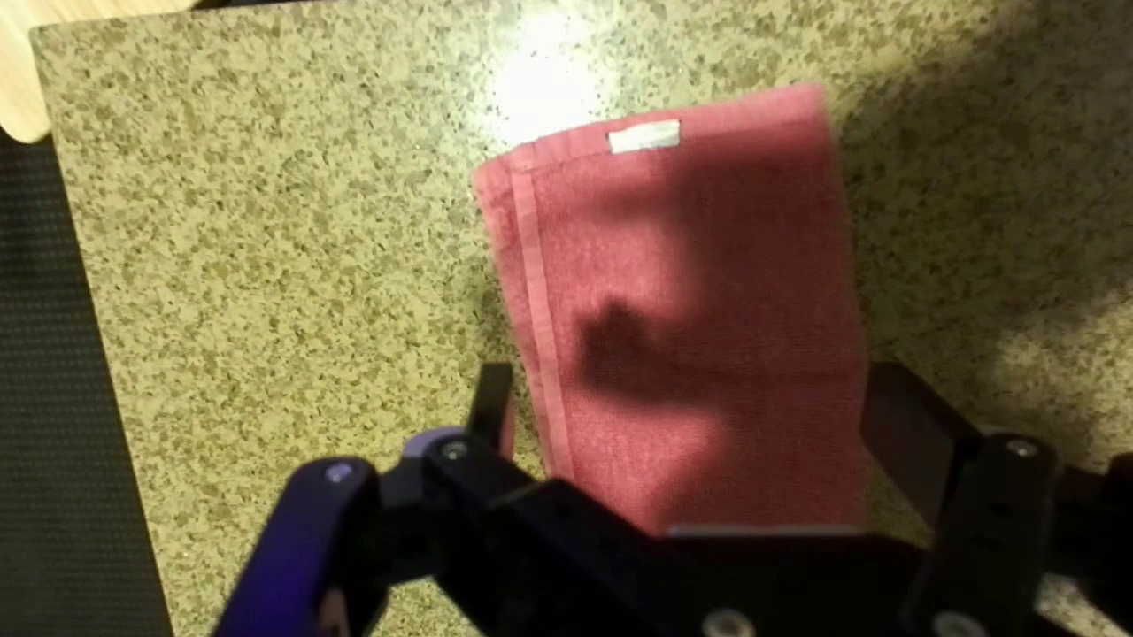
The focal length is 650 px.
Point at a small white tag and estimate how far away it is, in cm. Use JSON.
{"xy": [658, 134], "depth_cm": 27.1}
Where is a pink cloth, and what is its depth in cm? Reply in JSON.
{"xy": [674, 262], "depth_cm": 28.6}
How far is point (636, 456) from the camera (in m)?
0.31
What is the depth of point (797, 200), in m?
0.27
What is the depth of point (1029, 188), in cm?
26.7
